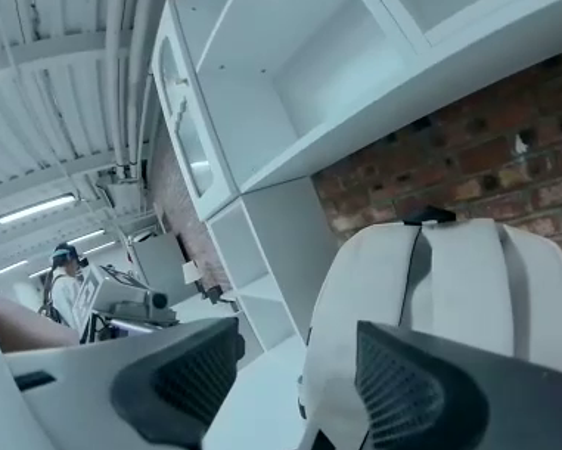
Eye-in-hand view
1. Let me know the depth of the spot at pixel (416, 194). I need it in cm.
46.3 cm
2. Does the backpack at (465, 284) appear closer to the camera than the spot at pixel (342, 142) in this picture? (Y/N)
Y
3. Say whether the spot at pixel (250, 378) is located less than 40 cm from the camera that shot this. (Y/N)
N
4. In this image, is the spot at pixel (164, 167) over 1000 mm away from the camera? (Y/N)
Y
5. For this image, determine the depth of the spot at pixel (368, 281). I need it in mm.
243 mm
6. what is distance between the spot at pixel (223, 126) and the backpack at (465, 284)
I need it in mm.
520 mm
